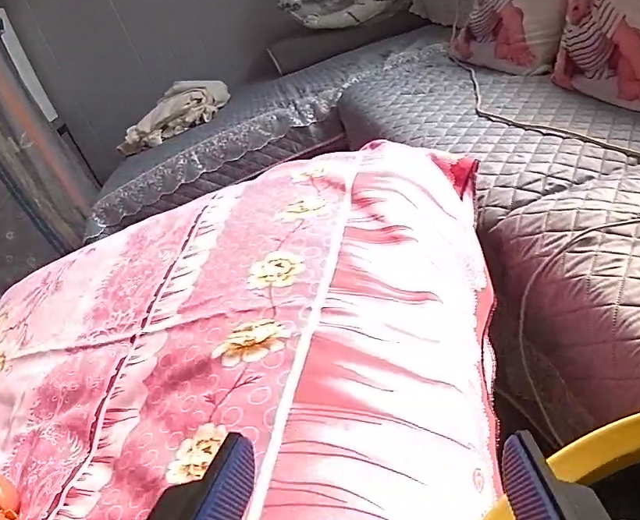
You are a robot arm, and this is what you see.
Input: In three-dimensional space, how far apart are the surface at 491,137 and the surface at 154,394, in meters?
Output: About 0.660 m, straight-line.
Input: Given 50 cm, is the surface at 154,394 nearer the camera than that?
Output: Yes.
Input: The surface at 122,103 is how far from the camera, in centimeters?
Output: 223.0 cm from the camera.
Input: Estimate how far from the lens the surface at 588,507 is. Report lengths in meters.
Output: 0.073 m or so.
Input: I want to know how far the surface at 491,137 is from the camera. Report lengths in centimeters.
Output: Roughly 75.4 cm.
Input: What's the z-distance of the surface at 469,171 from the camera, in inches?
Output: I'd estimate 23.2 in.
